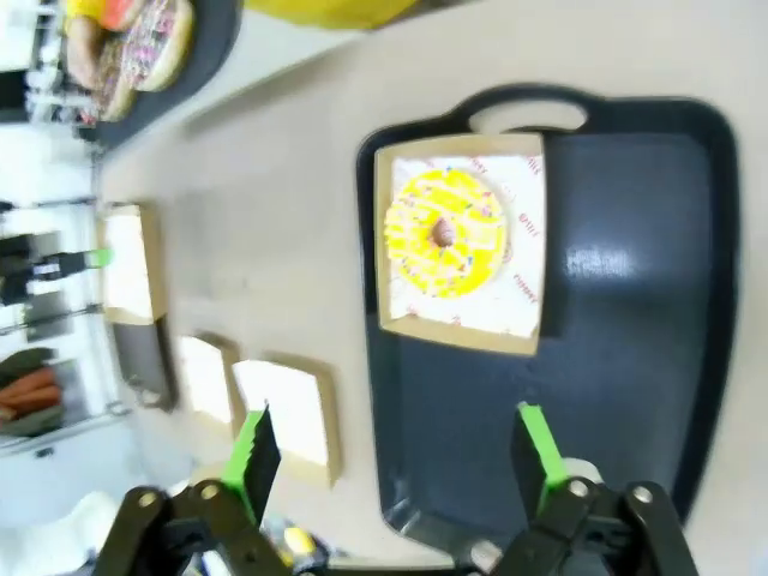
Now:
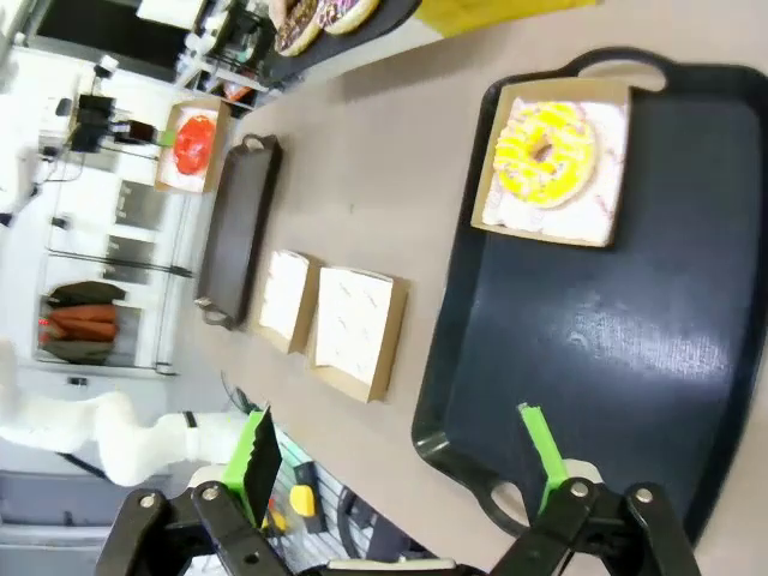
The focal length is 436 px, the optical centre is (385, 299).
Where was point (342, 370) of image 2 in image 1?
[292, 453]
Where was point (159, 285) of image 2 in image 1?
[82, 329]
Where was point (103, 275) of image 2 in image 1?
[28, 340]
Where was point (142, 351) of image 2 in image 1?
[90, 399]
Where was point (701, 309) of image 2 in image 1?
[648, 385]
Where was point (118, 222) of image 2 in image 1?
hidden
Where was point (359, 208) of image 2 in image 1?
[252, 285]
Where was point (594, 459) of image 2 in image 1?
hidden
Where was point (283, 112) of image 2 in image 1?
[140, 169]
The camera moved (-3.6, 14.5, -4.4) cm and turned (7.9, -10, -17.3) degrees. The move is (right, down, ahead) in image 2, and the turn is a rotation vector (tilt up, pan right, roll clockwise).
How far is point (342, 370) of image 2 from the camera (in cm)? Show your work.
Match in image 1: (292, 453)
Lens distortion: too large to triangulate
Depth: about 55.8 cm
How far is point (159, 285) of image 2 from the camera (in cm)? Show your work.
Match in image 1: (82, 329)
Lens distortion: too large to triangulate
Depth: about 378.8 cm
